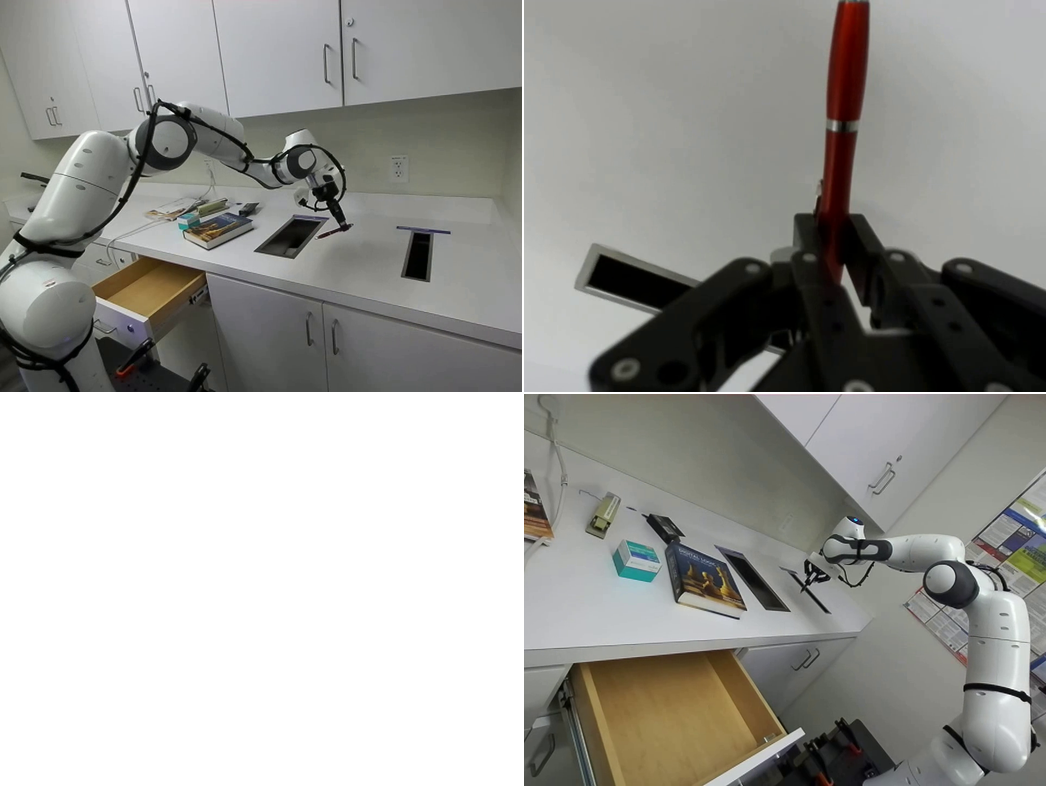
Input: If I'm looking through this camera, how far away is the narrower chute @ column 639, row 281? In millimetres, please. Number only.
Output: 338
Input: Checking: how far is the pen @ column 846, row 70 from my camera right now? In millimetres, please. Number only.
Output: 130
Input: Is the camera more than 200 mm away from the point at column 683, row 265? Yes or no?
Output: Yes.
